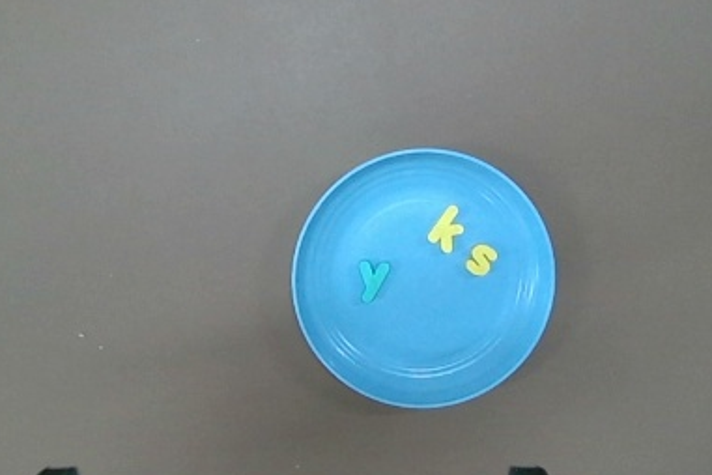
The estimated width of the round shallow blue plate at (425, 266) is 7.7 inches.
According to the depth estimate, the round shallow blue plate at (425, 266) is 22.0 inches from the camera.
